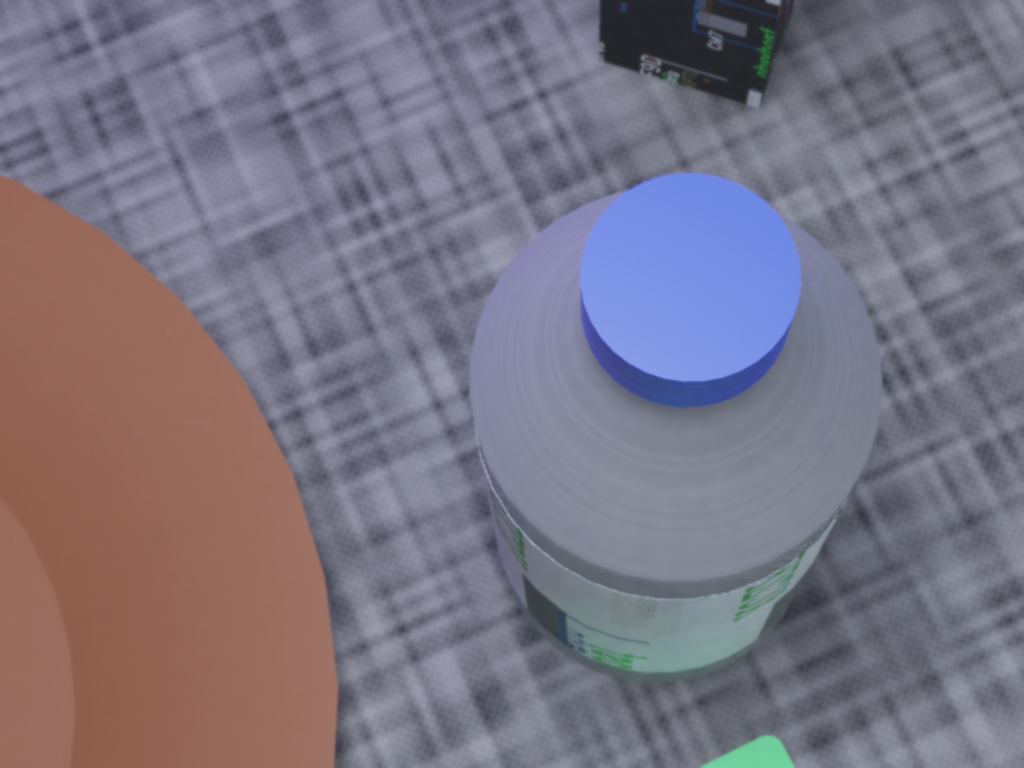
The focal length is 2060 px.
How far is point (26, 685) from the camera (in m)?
0.425
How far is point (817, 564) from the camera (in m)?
0.431
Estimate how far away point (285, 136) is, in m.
0.462
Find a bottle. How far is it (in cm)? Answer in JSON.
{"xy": [669, 422], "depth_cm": 29.6}
